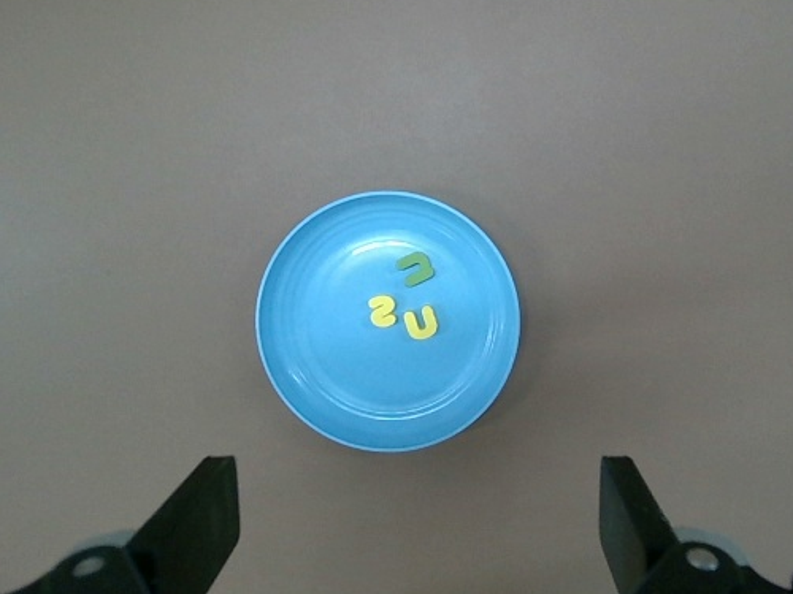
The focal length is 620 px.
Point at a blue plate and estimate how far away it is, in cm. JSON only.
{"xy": [386, 320], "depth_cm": 47.5}
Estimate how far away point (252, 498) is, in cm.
48.9
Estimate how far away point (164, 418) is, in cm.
48.5
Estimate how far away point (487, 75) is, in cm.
47.2
